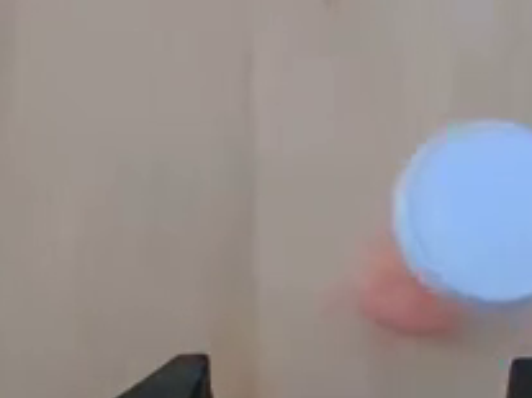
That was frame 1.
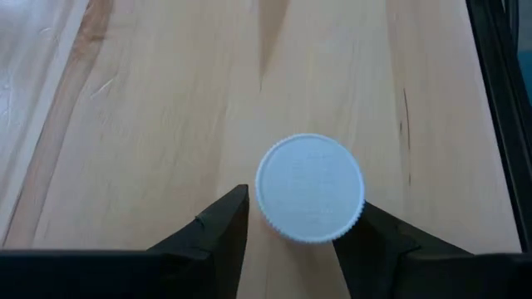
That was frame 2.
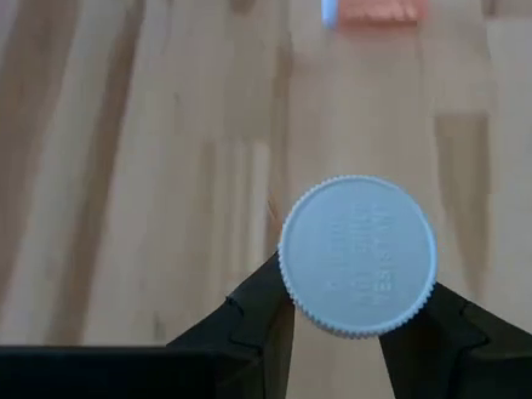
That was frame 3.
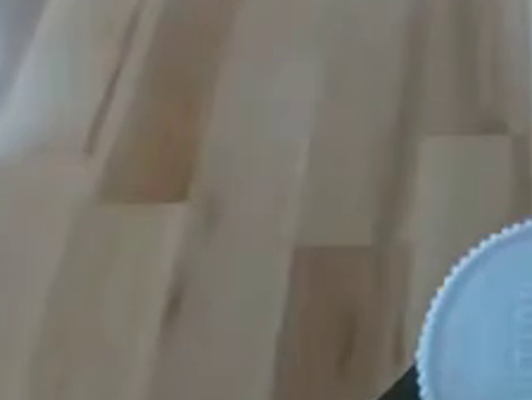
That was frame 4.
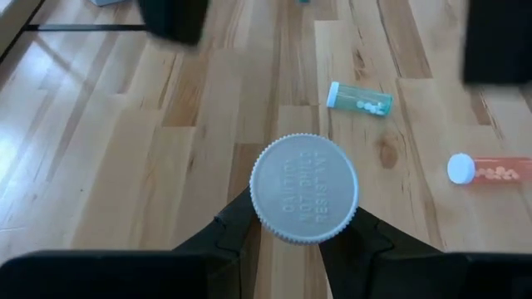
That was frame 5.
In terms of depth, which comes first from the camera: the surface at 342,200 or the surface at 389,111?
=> The surface at 342,200.
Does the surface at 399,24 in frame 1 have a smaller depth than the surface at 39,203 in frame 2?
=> No.
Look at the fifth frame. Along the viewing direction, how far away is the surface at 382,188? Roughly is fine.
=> 25 cm.
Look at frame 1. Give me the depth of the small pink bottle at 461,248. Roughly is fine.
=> 11 cm.
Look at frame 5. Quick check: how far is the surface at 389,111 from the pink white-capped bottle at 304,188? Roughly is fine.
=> 25 cm.
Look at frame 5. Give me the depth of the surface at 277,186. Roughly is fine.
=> 7 cm.
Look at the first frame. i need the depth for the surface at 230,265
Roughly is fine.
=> 18 cm.
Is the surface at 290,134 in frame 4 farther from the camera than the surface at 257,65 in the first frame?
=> Yes.
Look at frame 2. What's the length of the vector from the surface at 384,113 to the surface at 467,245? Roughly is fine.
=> 8 cm.
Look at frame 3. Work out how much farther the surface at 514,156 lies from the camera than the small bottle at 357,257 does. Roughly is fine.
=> 14 cm.
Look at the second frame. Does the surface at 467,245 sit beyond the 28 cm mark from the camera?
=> No.
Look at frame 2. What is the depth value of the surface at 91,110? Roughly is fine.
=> 14 cm.
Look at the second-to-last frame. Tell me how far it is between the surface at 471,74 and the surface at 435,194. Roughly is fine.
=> 6 cm.
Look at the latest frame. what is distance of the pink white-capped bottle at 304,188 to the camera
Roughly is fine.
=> 7 cm.
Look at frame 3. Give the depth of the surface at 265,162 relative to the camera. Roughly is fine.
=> 22 cm.
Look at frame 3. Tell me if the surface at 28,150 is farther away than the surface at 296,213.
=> Yes.
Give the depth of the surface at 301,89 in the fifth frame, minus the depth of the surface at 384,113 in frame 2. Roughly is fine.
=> 16 cm.
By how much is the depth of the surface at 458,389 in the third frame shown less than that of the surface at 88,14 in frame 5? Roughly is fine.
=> 33 cm.
